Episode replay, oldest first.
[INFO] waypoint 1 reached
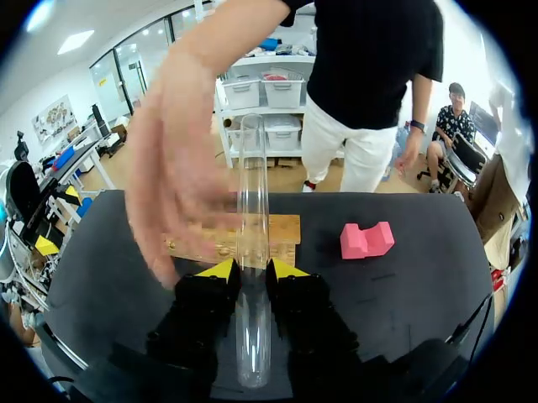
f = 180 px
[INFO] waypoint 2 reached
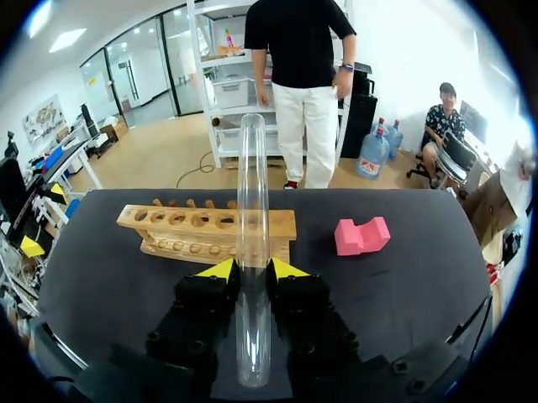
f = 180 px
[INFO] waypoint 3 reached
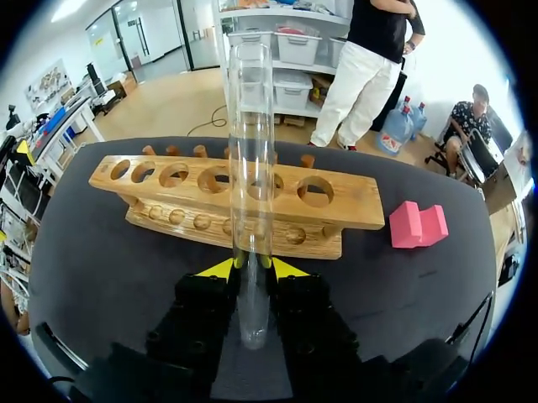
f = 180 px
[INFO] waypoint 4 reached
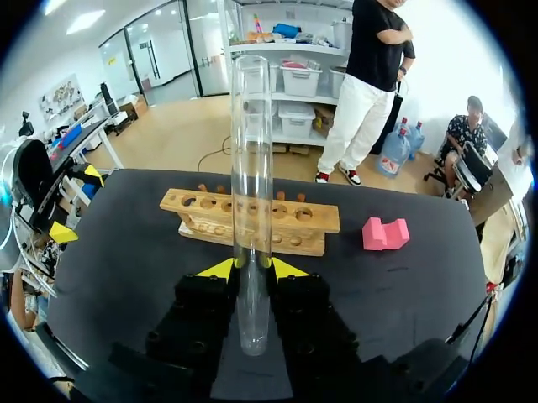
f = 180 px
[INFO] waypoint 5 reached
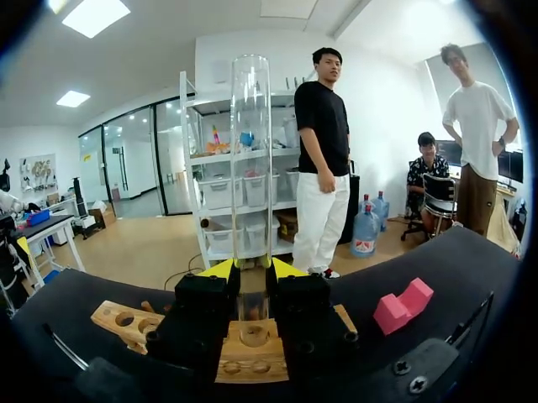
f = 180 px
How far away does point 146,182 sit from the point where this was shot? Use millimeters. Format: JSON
{"answer_mm": 3336}
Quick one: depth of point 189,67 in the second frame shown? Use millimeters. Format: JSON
{"answer_mm": 2338}
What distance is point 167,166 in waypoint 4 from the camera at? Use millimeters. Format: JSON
{"answer_mm": 1676}
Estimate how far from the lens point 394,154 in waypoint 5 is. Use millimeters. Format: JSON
{"answer_mm": 1713}
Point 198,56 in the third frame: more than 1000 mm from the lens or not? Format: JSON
{"answer": true}
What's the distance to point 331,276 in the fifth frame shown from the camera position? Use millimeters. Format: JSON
{"answer_mm": 1174}
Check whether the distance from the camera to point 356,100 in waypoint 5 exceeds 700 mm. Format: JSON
{"answer": true}
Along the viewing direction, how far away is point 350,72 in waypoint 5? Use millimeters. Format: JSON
{"answer_mm": 1501}
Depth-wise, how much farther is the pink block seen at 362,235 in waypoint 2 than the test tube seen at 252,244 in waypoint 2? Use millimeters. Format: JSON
{"answer_mm": 135}
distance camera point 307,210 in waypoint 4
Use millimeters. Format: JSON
{"answer_mm": 209}
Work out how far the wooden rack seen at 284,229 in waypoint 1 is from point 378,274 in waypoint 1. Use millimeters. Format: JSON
{"answer_mm": 176}
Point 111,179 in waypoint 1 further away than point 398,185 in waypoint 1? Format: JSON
{"answer": true}
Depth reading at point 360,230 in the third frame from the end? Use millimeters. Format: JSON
{"answer_mm": 168}
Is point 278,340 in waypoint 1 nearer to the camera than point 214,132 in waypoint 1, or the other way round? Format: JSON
{"answer": "point 278,340 in waypoint 1"}
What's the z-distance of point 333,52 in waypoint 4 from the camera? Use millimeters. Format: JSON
{"answer_mm": 832}
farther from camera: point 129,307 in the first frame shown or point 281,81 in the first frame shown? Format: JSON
{"answer": "point 281,81 in the first frame shown"}
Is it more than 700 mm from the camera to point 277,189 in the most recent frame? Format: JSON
{"answer": true}
